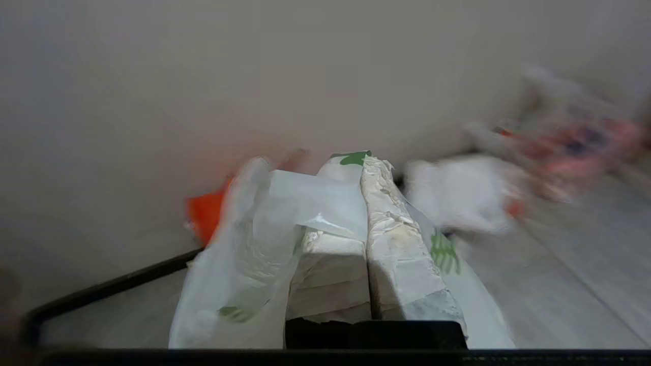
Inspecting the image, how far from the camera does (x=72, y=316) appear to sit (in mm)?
783

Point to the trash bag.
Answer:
(254, 239)

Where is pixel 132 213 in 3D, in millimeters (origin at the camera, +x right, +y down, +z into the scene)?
(-415, 62, 704)

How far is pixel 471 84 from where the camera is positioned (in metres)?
0.81

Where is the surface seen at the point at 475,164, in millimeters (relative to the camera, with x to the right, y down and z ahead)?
(381, -53, 845)

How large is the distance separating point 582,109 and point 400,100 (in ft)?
1.56

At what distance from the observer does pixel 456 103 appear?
2.759 feet

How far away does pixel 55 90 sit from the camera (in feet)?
1.62

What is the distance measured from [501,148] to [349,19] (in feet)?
1.95

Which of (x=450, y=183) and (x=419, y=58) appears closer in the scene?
(x=419, y=58)

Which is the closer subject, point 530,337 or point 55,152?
point 55,152

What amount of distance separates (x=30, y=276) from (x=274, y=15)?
2.488 ft

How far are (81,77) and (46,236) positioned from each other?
0.37 metres

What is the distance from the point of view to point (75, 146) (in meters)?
0.56

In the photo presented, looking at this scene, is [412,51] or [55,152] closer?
[55,152]

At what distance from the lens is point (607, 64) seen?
0.91 meters

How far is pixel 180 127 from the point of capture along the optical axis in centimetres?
60.8

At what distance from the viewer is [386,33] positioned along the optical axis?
633 mm
